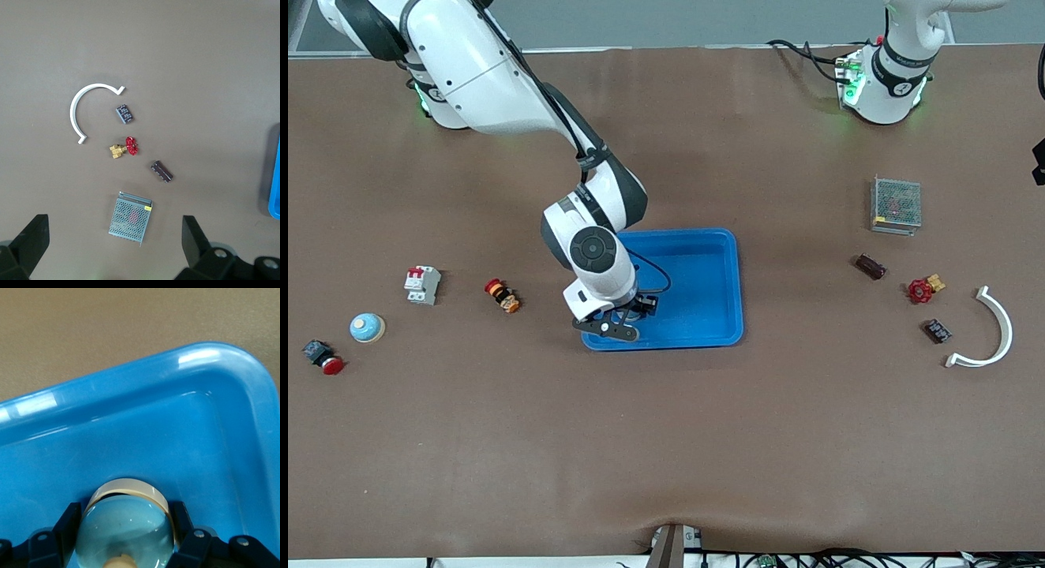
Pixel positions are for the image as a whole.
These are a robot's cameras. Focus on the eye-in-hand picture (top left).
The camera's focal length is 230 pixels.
Q1. How far does the camera sit from pixel x=130, y=107?
A) 1.545 m
B) 0.988 m
C) 0.632 m
D) 2.417 m
A1. C

Q2. Camera distance of the capacitor located at x=127, y=114?
A) 0.386 m
B) 0.613 m
A2. B

Q3. Tell me if pixel x=87, y=53 is nearer to the camera than 0.3 m.
A) No
B) Yes
A3. A

Q4. Distance of pixel x=135, y=211 from the lens?
A) 0.343 m
B) 0.625 m
C) 1.139 m
D) 0.188 m
A4. B

